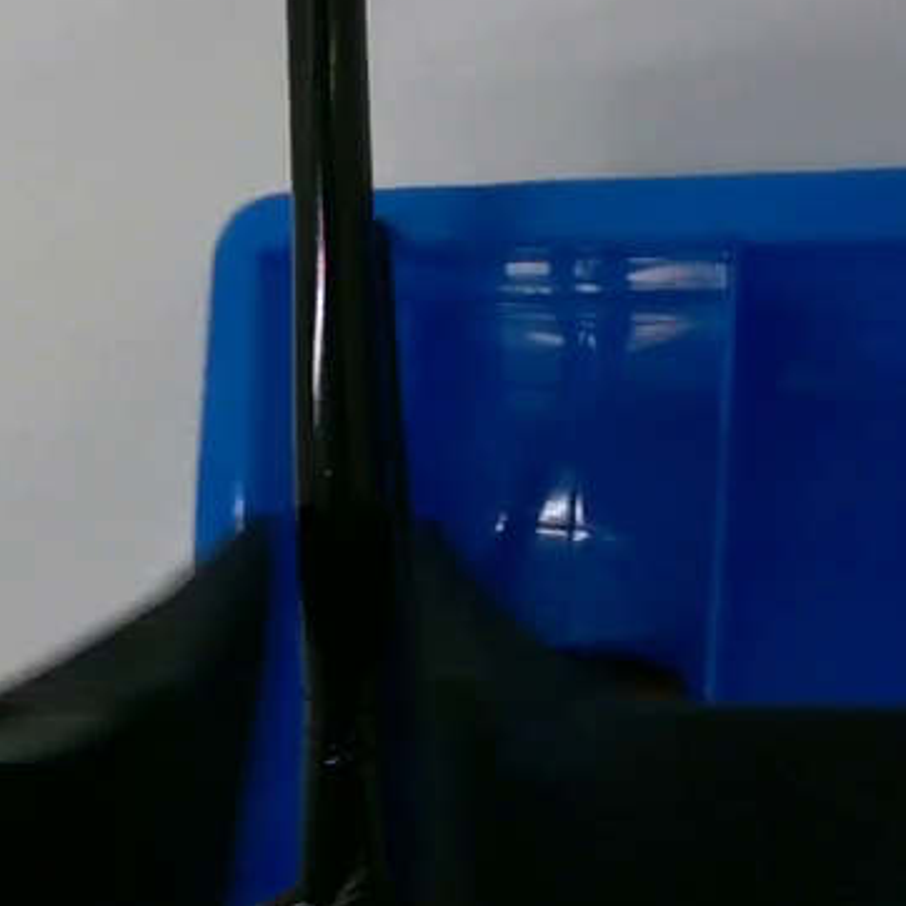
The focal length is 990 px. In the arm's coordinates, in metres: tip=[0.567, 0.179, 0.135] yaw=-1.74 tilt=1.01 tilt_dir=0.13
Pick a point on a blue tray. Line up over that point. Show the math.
Blue tray: pixel (802, 439)
Where the gripper would land: (339, 539)
Gap right in the image ≈ 0.062 m
Gap up in the image ≈ 0.019 m
Image right, in the arm's axes = (cos(yaw), sin(yaw)) = (cos(-1.74), sin(-1.74)) = (-0.168, -0.986)
Image up, in the arm's axes = (-sin(yaw), cos(yaw)) = (0.986, -0.168)
Move = gap right * image right + gap up * image up = 0.062 * (-0.168, -0.986) + 0.019 * (0.986, -0.168) = (0.008, -0.064) m
New position = tip + move = (0.567, 0.179) + (0.008, -0.064) = (0.575, 0.115) m
Length of the move = sqrt(0.008^2 + (-0.064)^2) = 0.064 m
Lined up to begin with (within 0.02 m)? 0.064 >= 0.02, so no
